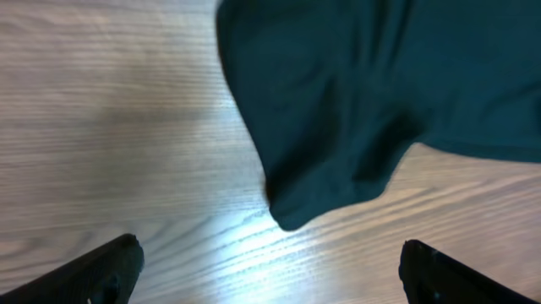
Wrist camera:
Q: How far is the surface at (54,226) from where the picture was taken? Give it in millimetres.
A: Around 211 mm.
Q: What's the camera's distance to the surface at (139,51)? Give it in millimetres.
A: Looks like 195 mm.
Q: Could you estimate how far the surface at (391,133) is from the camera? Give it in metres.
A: It's about 0.256 m away.
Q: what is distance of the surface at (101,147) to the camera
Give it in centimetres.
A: About 20.5 cm from the camera.
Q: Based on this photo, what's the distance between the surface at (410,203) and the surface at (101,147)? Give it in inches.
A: 11.4 in
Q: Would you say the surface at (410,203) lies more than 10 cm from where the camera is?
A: yes
